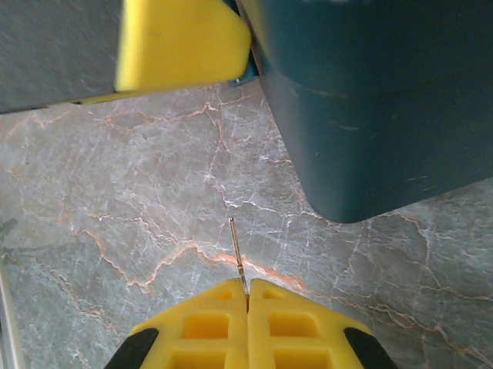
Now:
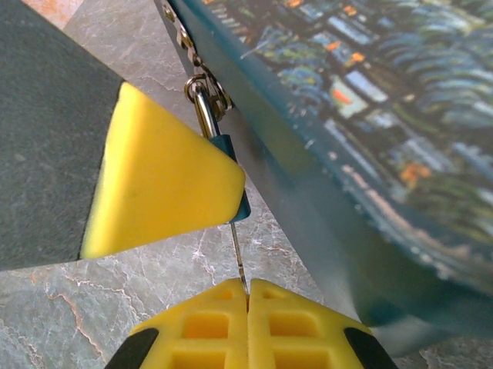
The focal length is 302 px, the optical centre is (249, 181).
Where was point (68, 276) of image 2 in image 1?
[90, 214]
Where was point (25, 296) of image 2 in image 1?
[53, 236]
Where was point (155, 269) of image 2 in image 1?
[170, 195]
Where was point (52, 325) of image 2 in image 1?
[79, 257]
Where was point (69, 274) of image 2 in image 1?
[91, 211]
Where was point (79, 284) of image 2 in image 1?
[101, 219]
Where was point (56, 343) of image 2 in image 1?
[83, 271]
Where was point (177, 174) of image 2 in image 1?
[178, 12]
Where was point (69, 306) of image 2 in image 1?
[93, 239]
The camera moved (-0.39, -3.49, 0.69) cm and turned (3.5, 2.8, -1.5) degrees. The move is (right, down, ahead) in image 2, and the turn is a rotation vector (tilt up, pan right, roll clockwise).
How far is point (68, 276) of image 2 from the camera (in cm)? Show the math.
In image 1: (90, 214)
Lens distortion: small
Corrected for the turn = (90, 214) rotated by (-3.5, -2.8, 1.5) degrees = (68, 229)
Disparity in y = 229 - 276 = -47 px
Pixels from centre = 229 - 181 = 48 px
Depth = (focal length · move down - pixels from centre · move ahead) / disparity = (302 · (-3.49) - 48 · 0.69) / (-47) = (-1053.98 - 33.12) / (-47) = -1087.1 / (-47) = 23.1 cm
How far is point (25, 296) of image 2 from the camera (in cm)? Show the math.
In image 1: (53, 236)
Lens distortion: small
Corrected for the turn = (53, 236) rotated by (-3.5, -2.8, 1.5) degrees = (27, 252)
Disparity in y = 252 - 296 = -44 px
Pixels from centre = 252 - 181 = 71 px
Depth = (focal length · move down - pixels from centre · move ahead) / disparity = (302 · (-3.49) - 71 · 0.69) / (-44) = (-1053.98 - 48.99) / (-44) = -1102.97 / (-44) = 25.1 cm
